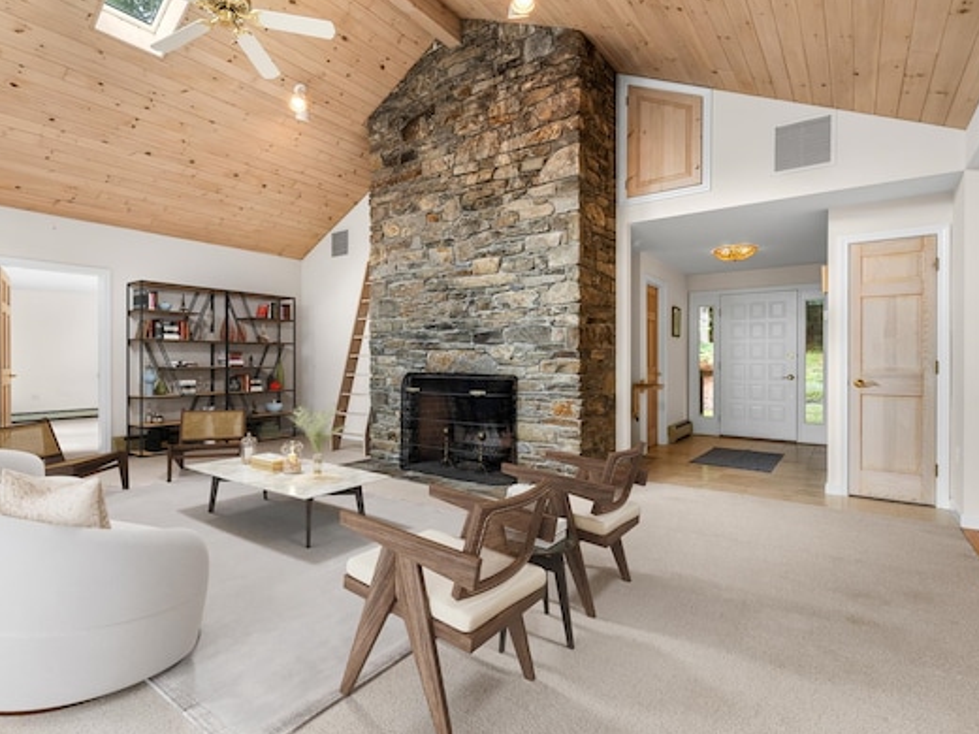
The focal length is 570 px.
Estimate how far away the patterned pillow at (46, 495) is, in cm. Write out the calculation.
Endpoints: (0, 495), (106, 504)
Physical size ≈ 34.9 cm
Apparent size = √((106 - 0)² + (504 - 495)²) = 106 px
Distance from the camera = focal length × physical size / apparent size = 570 × 34.9 / 106 = 187.7 cm
